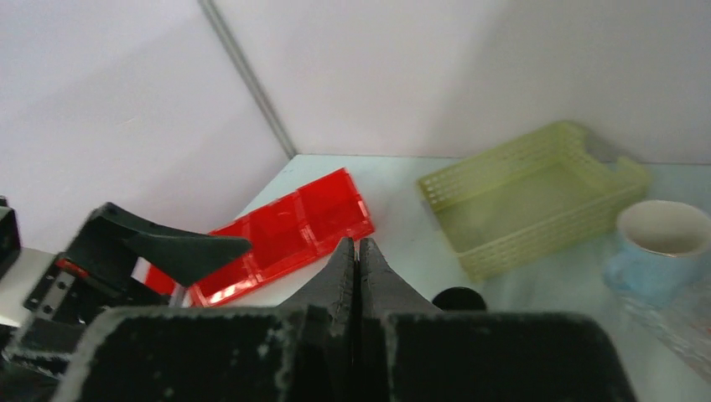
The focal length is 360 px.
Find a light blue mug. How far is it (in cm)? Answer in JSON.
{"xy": [662, 226], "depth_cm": 40.9}
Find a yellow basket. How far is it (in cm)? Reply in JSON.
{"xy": [529, 197], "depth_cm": 63.5}
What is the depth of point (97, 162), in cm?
74.7
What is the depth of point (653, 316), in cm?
42.5
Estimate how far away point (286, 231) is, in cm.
82.6
